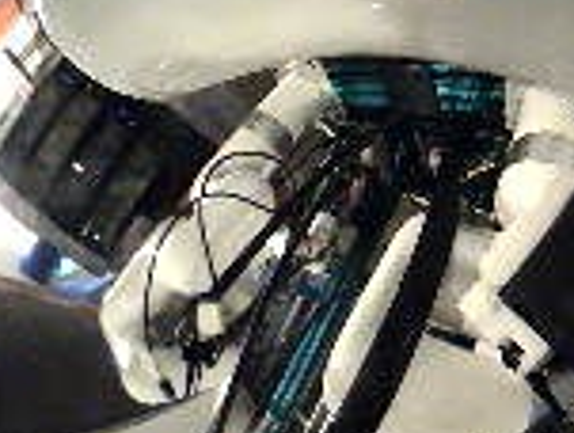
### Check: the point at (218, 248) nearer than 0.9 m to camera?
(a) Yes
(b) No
(a) Yes

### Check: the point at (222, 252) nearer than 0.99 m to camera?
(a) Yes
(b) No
(a) Yes

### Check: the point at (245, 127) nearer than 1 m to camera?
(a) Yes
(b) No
(a) Yes

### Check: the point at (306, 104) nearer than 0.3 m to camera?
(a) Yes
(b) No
(b) No

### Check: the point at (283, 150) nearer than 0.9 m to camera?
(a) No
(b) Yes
(b) Yes

